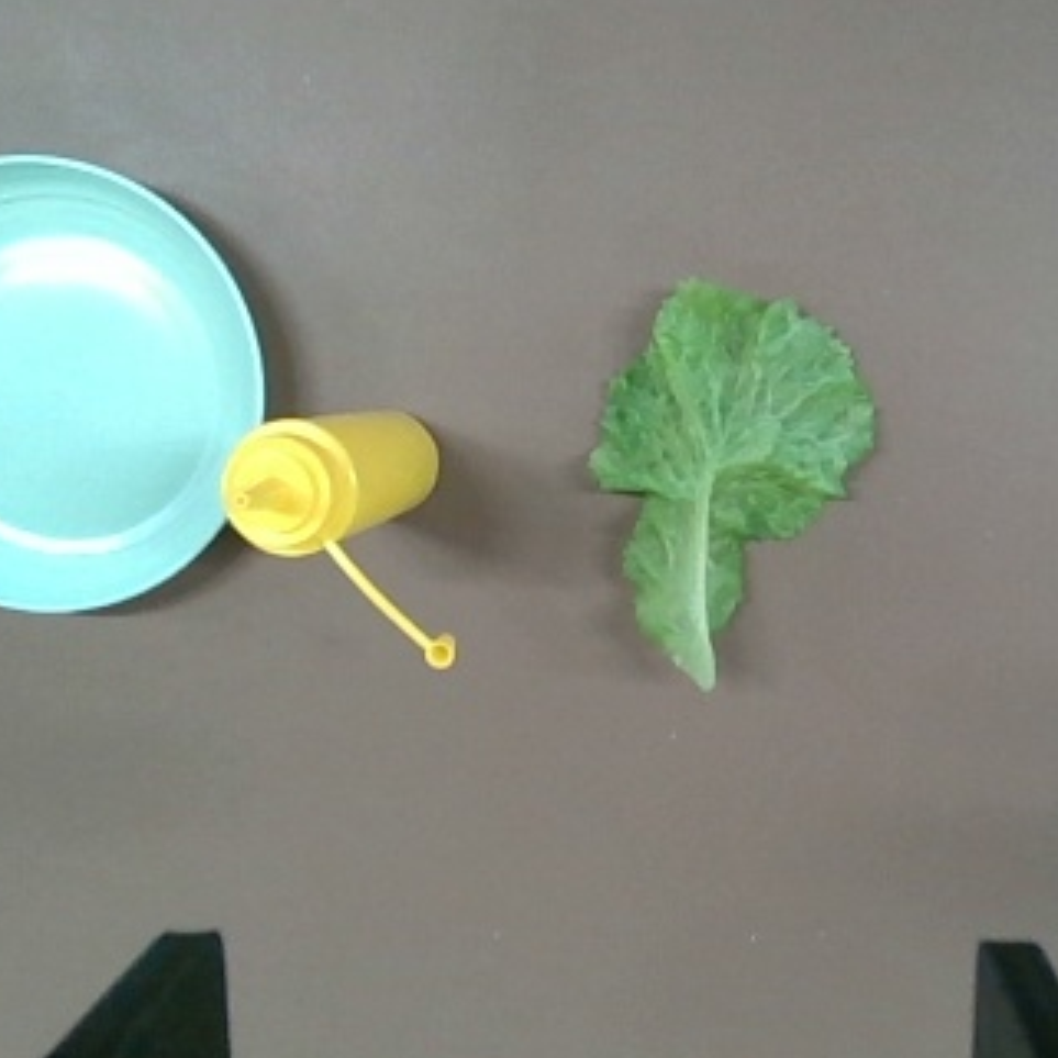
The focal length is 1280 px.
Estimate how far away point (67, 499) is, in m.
0.574
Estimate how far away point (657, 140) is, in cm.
56.0
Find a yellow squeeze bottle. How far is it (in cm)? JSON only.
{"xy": [311, 482], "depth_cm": 42.6}
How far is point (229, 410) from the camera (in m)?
0.563
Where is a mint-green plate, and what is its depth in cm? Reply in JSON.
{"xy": [34, 360], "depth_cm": 56.8}
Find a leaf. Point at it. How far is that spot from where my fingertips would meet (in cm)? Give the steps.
Where the fingertips would meet: pixel (612, 970), depth ≈ 16.4 cm
Leaf: pixel (736, 420), depth ≈ 55.3 cm
Forward = object depth − fingertip depth = 55.3 − 16.4 = 38.9 cm
Right of the fingertips ≈ 2.8 cm
Down from the fingertips ≈ -9.7 cm
Distance = √(forward² + right² + down²) = √(38.9² + 2.8² + (-9.7)²) = 40.2 cm
